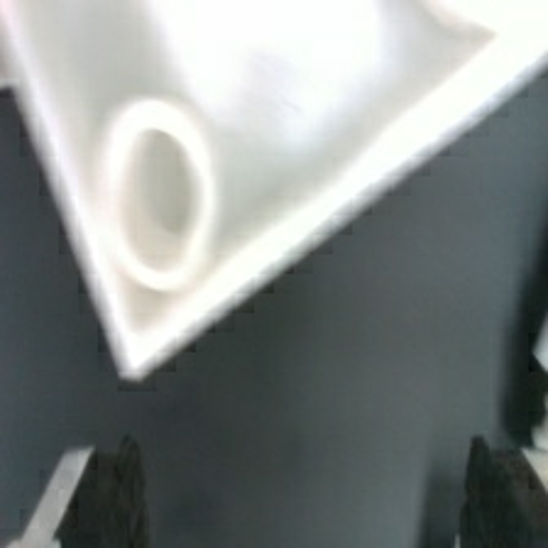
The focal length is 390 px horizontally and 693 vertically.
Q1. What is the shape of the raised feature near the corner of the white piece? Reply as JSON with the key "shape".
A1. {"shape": "ring"}

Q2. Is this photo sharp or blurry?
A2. The photo is blurry, with soft edges throughout.

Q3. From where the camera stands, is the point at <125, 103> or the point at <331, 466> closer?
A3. point at <125, 103>

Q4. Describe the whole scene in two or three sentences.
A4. A white piece with a raised rim and a ring-shaped feature near one corner enters from the top of the view, above a plain dark grey surface. Dark gripper fingertips with pale parts behind them show at the bottom left and bottom right. Some other white items are cut off at the right edge.

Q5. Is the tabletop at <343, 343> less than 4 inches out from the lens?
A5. no

